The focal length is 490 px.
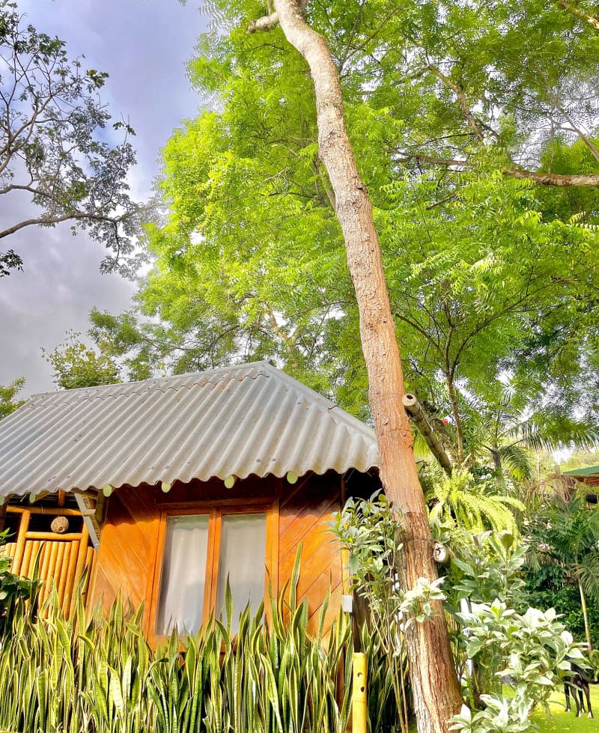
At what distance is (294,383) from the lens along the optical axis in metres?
6.54

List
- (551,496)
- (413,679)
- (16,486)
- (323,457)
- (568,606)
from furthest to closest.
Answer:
(551,496) > (568,606) > (16,486) > (323,457) > (413,679)

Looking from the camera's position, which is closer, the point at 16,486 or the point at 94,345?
the point at 16,486

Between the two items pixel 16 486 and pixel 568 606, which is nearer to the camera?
pixel 16 486

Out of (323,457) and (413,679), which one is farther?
(323,457)

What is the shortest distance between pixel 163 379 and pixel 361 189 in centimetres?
507

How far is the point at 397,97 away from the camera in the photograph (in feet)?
29.0

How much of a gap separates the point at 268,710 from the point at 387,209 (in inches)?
266

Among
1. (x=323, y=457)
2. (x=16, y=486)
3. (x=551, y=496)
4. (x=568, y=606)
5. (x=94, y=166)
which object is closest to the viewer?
(x=323, y=457)

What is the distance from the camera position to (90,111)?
15297mm

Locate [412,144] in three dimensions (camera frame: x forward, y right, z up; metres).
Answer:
(9.66, 2.20, 4.34)

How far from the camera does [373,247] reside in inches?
145

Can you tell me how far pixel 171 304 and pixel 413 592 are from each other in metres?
14.2

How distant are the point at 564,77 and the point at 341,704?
34.6ft

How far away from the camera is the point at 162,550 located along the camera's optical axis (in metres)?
5.17

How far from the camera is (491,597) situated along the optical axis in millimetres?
2707

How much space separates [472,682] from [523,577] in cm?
539

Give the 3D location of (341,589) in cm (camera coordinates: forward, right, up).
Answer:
(442, 38, -199)

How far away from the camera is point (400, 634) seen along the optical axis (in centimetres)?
279

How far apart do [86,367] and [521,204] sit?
1329 cm

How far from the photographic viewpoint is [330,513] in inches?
188

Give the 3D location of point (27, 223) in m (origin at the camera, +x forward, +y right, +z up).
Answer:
(15.09, -8.31, 4.37)

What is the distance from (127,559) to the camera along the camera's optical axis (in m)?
5.24
